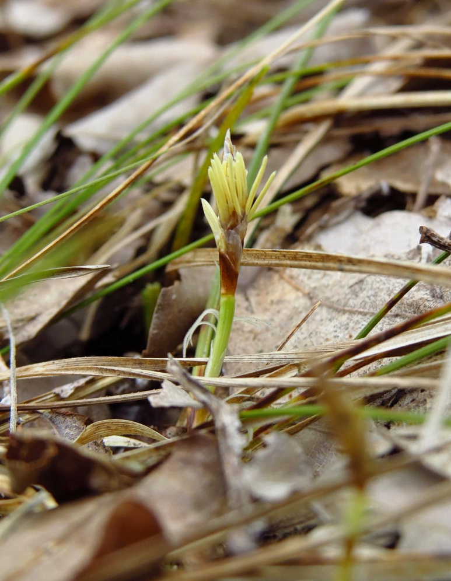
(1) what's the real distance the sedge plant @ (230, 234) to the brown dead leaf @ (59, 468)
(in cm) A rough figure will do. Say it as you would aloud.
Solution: five centimetres
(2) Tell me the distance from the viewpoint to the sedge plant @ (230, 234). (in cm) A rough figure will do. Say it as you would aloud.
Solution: thirteen centimetres
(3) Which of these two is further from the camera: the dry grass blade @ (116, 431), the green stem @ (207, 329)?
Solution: the green stem
